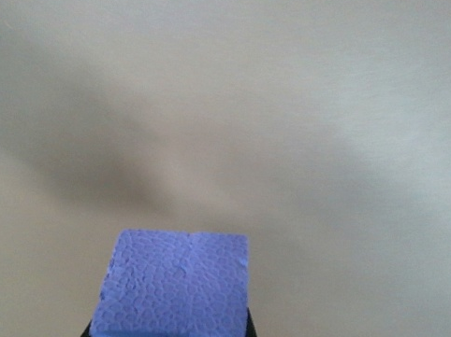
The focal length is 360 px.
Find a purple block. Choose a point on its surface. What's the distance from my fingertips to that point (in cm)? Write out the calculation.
Where the fingertips would meet: pixel (173, 335), depth ≈ 16.4 cm
Purple block: pixel (167, 329), depth ≈ 12.0 cm
Ahead = object depth - fingertip depth = 12.0 - 16.4 = -4.4 cm
Right of the fingertips ≈ 0.1 cm
Down from the fingertips ≈ -1.9 cm
Total distance = √(ahead² + right² + down²) = √((-4.4)² + 0.1² + (-1.9)²) = 4.8 cm
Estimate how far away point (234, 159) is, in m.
0.255
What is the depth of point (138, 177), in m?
0.263
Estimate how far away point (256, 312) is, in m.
0.315
